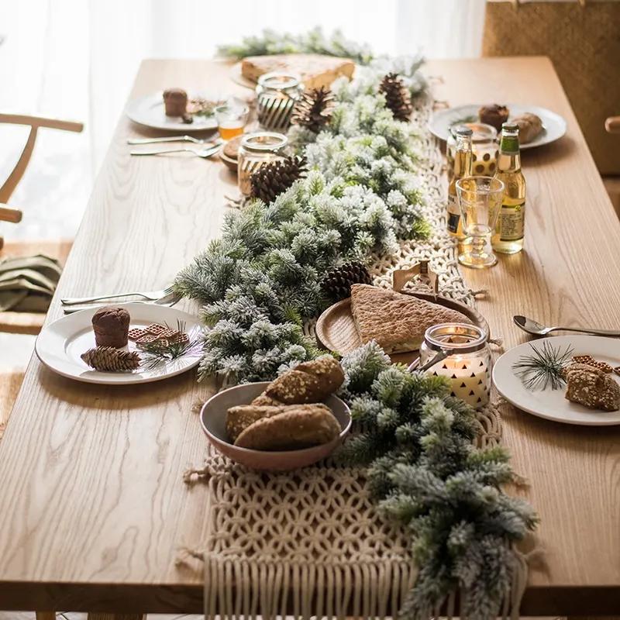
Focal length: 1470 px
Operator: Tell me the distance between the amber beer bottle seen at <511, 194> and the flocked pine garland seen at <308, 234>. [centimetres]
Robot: 37.1 cm
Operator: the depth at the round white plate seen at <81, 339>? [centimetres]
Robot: 233.6 cm
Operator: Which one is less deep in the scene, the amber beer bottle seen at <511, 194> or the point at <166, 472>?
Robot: The point at <166, 472>
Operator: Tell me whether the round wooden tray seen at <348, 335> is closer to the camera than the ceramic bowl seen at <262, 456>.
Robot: No
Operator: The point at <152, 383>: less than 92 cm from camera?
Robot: No
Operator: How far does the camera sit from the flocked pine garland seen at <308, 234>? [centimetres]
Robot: 253.6 cm
